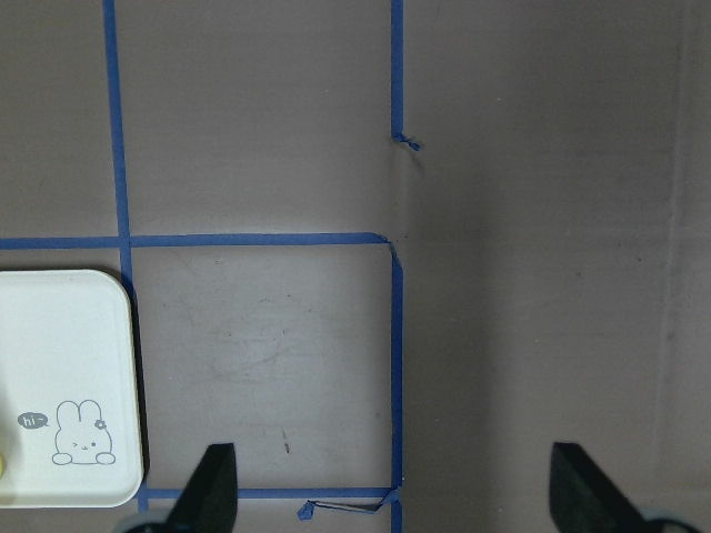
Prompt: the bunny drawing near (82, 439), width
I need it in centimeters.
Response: 4.7 centimeters.

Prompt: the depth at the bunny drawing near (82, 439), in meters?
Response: 0.478 meters.

